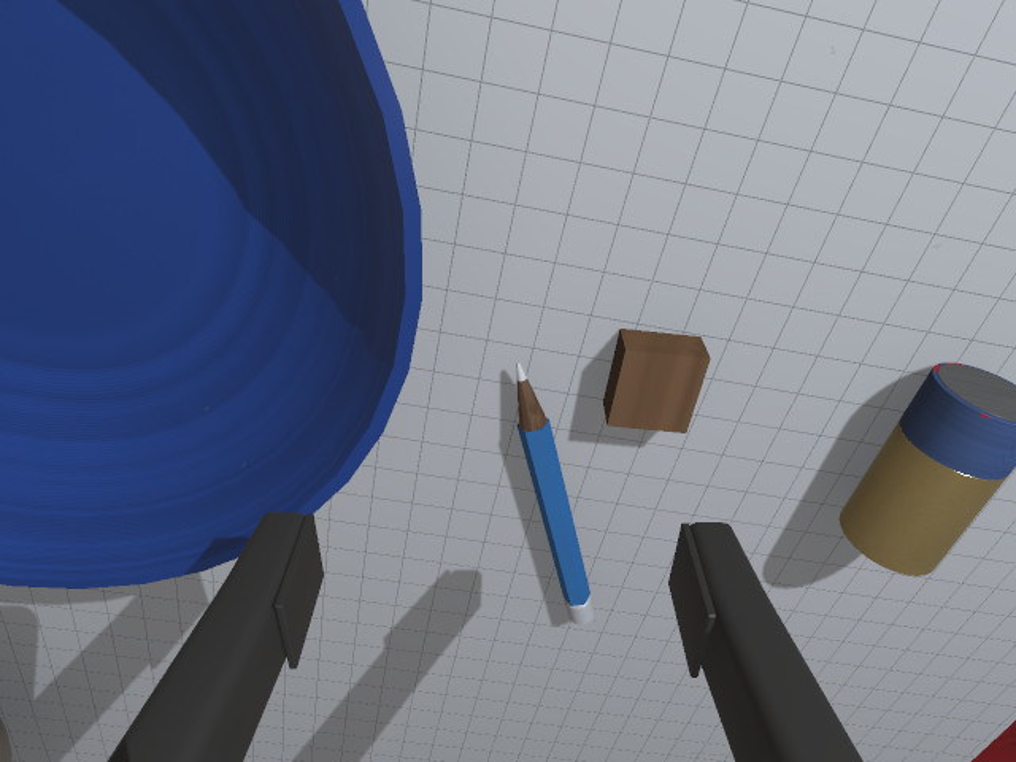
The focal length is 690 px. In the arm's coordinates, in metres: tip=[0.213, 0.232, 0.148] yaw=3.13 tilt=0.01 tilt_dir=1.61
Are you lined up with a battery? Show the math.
Battery: pixel (934, 470)
Where the gripper would land: (501, 383)
Error right in the picture ≈ 0.103 m
Error up in the picture ≈ -0.006 m
Picture right, in the arm's axes = (cos(yaw), sin(yaw)) = (cos(3.13), sin(3.13)) = (-1.000, 0.012)
Picture up, in the arm's axes = (-sin(yaw), cos(yaw)) = (-0.012, -1.000)
Move = error right × picture right + error up × picture up = 0.103 × (-1.000, 0.012) + (-0.006) × (-0.012, -1.000) = (-0.103, 0.007) m
New position = tip + move = (0.213, 0.232) + (-0.103, 0.007) = (0.110, 0.239) m
Length of the move = √((-0.103)² + 0.007²) = 0.103 m
Lined up (within 0.02 m)? 0.103 ≥ 0.02, so no
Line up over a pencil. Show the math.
Pencil: pixel (553, 502)
Where the gripper would land: (501, 383)
Error right in the picture ≈ 0.015 m
Error up in the picture ≈ -0.033 m
Picture right, in the arm's axes = (cos(yaw), sin(yaw)) = (cos(3.13), sin(3.13)) = (-1.000, 0.012)
Picture up, in the arm's axes = (-sin(yaw), cos(yaw)) = (-0.012, -1.000)
Move = error right × picture right + error up × picture up = 0.015 × (-1.000, 0.012) + (-0.033) × (-0.012, -1.000) = (-0.015, 0.033) m
New position = tip + move = (0.213, 0.232) + (-0.015, 0.033) = (0.198, 0.265) m
Length of the move = √((-0.015)² + 0.033²) = 0.036 m
Lined up before the move (within 0.02 m)? 0.036 ≥ 0.02, so no
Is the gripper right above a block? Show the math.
Block: pixel (654, 380)
Where the gripper would land: (501, 383)
Error right in the picture ≈ 0.037 m
Error up in the picture ≈ 0.009 m
Picture right, in the arm's axes = (cos(yaw), sin(yaw)) = (cos(3.13), sin(3.13)) = (-1.000, 0.012)
Picture up, in the arm's axes = (-sin(yaw), cos(yaw)) = (-0.012, -1.000)
Move = error right × picture right + error up × picture up = 0.037 × (-1.000, 0.012) + 0.009 × (-0.012, -1.000) = (-0.037, -0.009) m
New position = tip + move = (0.213, 0.232) + (-0.037, -0.009) = (0.176, 0.223) m
Length of the move = √((-0.037)² + (-0.009)²) = 0.038 m
Lined up (within 0.02 m)? 0.038 ≥ 0.02, so no
